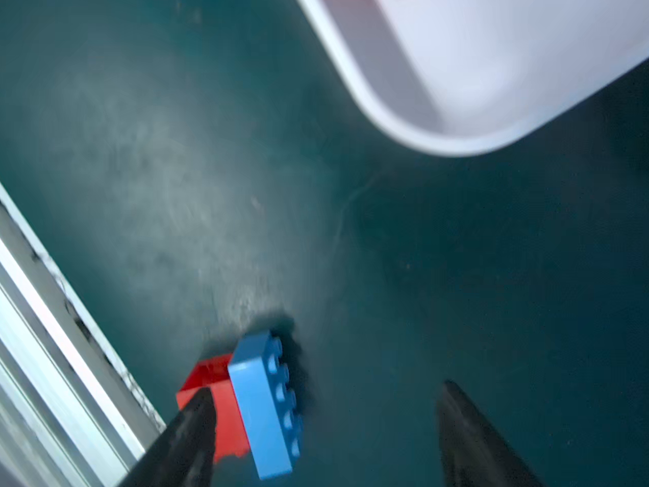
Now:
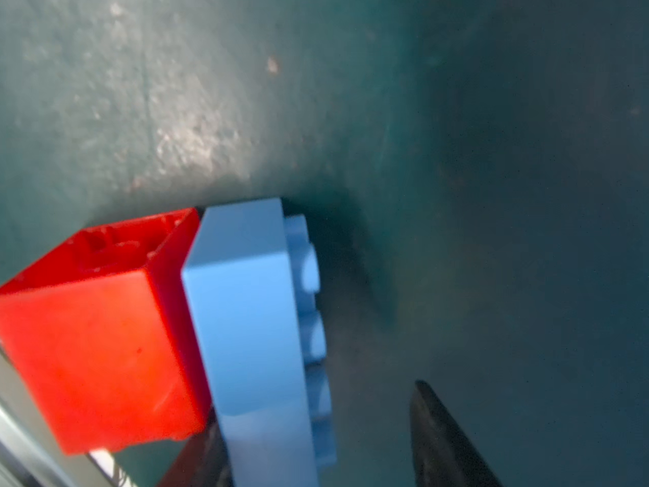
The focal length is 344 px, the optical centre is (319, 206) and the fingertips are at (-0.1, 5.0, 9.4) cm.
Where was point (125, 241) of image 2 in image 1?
[217, 368]
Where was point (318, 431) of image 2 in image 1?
[292, 434]
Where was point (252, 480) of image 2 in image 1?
[262, 462]
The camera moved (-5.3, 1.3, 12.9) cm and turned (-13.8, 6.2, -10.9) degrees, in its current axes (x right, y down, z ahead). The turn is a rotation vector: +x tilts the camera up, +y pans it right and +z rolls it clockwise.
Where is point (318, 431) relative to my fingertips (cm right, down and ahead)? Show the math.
In image 1: (292, 434)
Lens distortion: small, but non-square pixels can throw off triangulation
Depth by eye ≈ 7.8 cm
Right of the camera ≈ 0.0 cm
Down from the camera ≈ 4.8 cm
From the fingertips = (right, down, depth) − fingertips = (0.0, 4.8, 7.8) − (-0.1, 5.0, 9.4) = (0.1, -0.2, -1.6) cm
Between the fingers? maybe
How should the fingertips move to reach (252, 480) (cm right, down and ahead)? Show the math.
In image 1: (262, 462)
Lens distortion: small, but non-square pixels can throw off triangulation
Depth by eye ≈ 7.5 cm
Right of the camera ≈ -1.5 cm
Down from the camera ≈ 5.6 cm
From the fingertips = (right, down, depth) − fingertips = (-1.5, 5.6, 7.5) − (-0.1, 5.0, 9.4) = (-1.4, 0.6, -1.9) cm
Between the fingers? yes
